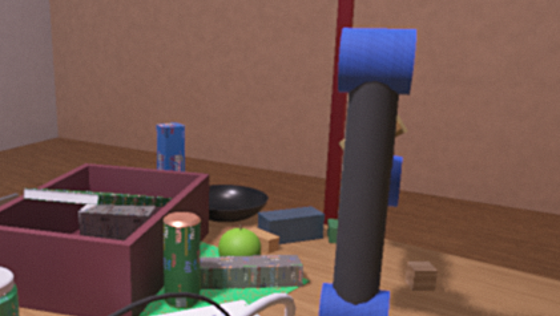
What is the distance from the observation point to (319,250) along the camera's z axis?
112.2 centimetres

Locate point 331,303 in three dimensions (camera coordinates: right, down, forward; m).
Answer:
(0.054, 0.152, 0.639)

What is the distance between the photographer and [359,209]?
62.6cm

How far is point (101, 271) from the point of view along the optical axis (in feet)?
2.631

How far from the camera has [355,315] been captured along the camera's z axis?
63.1 cm

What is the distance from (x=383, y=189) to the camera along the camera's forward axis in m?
0.629

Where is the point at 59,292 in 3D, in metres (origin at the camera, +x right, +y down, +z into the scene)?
(-0.311, 0.191, 0.822)

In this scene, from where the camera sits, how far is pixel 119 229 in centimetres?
105.8

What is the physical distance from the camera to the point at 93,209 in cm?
107.1

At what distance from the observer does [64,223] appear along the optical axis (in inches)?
43.04

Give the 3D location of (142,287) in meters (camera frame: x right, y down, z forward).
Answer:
(-0.195, 0.185, 0.845)

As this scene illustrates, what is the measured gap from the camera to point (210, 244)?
43.84 inches
